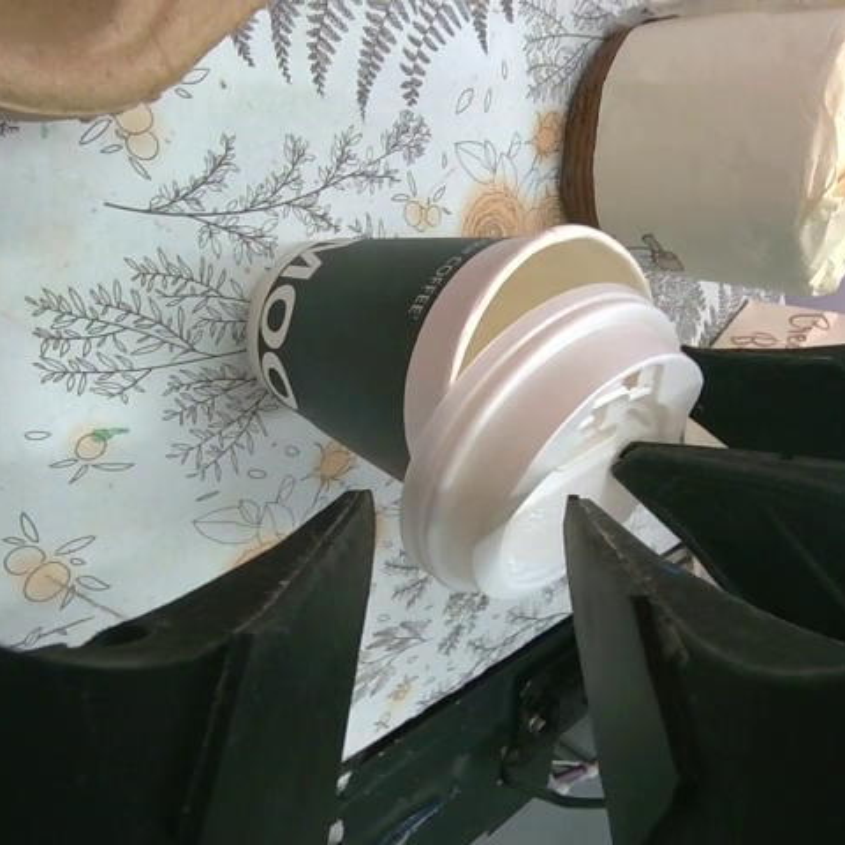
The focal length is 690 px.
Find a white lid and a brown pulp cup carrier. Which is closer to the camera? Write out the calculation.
White lid: at (588, 374), depth ≈ 14.6 cm
Brown pulp cup carrier: at (37, 60), depth ≈ 11.4 cm
Compare the depths: 11.4 < 14.6
Closer to the camera: brown pulp cup carrier
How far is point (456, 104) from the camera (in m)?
0.266
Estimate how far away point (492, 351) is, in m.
0.144
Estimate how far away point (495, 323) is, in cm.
15.4
